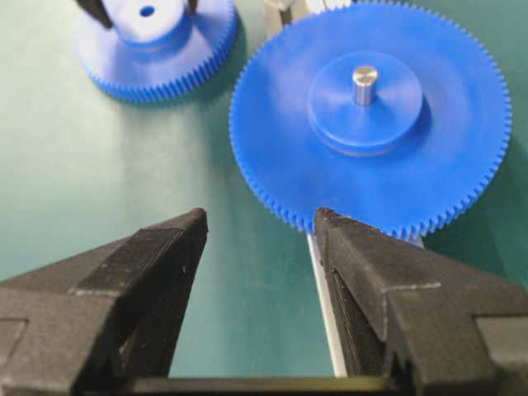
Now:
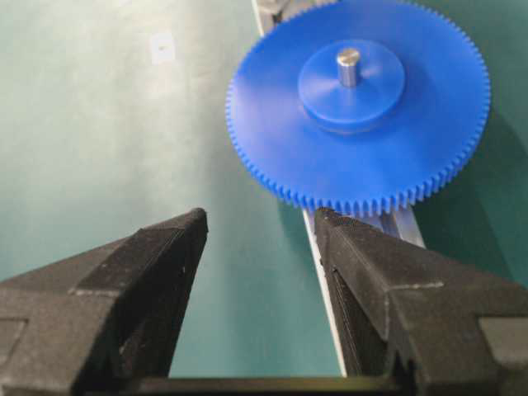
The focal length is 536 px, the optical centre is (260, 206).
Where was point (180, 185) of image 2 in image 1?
[175, 191]
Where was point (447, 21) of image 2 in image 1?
[470, 39]
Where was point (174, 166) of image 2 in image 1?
[170, 169]
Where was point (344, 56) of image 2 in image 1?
[360, 74]
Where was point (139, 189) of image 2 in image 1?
[132, 192]
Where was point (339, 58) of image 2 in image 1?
[355, 76]
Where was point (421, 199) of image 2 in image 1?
[432, 231]
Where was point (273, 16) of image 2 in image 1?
[280, 13]
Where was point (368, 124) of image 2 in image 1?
[381, 148]
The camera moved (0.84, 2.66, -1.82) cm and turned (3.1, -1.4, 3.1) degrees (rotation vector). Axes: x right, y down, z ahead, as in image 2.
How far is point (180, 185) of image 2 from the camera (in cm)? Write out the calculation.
Match in image 1: (175, 191)
Lens distortion: small
With the camera's turn undone = (175, 191) rotated by (-3.1, 1.4, -3.1) degrees = (188, 224)
Disparity in y = 224 - 185 = 39 px
Pixels from centre = 224 - 206 = 18 px
Depth = (focal length * move down - pixels from centre * move ahead) / disparity = (536 * 2.66 - 18 * (-1.82)) / 39 = (1425.76 - (-32.76)) / 39 = 1458.52 / 39 = 37.4 cm
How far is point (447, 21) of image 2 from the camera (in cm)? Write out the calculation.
Match in image 1: (470, 39)
Lens distortion: small
With the camera's turn undone = (470, 39) rotated by (-3.1, 1.4, -3.1) degrees = (473, 58)
Disparity in y = 58 - 21 = 37 px
Pixels from centre = 58 - 206 = -148 px
Depth = (focal length * move down - pixels from centre * move ahead) / disparity = (536 * 2.66 - (-148) * (-1.82)) / 37 = (1425.76 - 269.36) / 37 = 1156.4 / 37 = 31.3 cm
